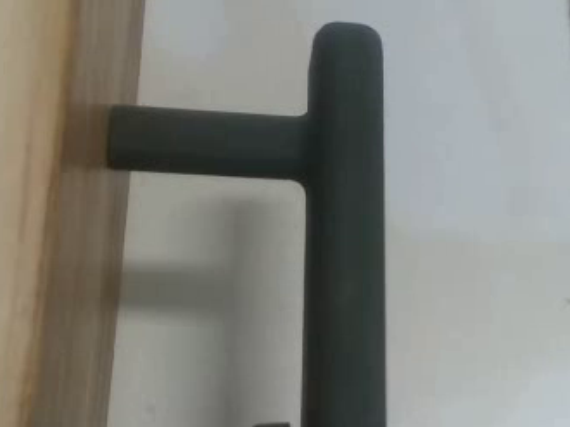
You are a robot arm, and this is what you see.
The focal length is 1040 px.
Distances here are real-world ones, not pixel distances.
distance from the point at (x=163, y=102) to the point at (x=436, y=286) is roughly 9 cm
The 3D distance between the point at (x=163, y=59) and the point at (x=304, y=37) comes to 4 cm.
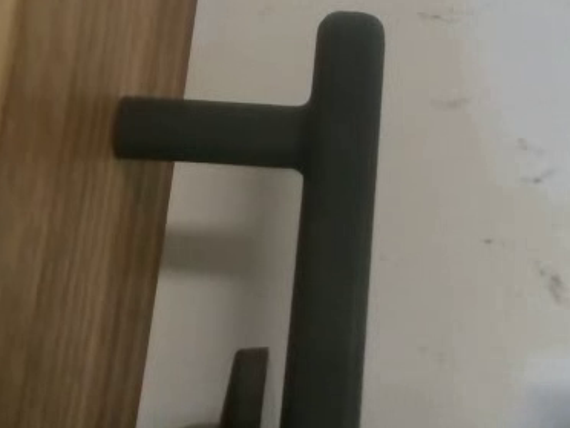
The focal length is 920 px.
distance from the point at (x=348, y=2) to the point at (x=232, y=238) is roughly 8 cm
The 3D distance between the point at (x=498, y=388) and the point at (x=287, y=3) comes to 13 cm.
